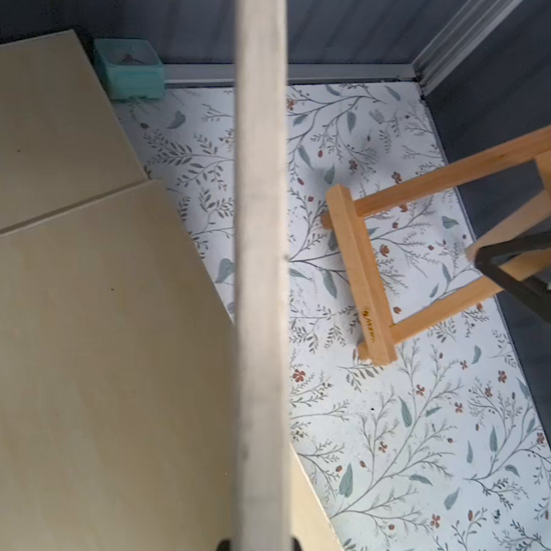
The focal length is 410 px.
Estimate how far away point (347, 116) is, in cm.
55.0
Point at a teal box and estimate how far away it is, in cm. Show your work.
Pixel: (128, 66)
Opposite edges: (127, 38), (130, 99)
Span in pixels = sqrt((130 - 127)^2 + (99 - 38)^2) = 61 px
True span: about 6.0 cm
Distance from the camera = focal length * true span / span in pixels = 410 * 6.0 / 61 = 40.3 cm
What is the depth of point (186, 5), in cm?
42.7
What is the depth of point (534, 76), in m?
0.54
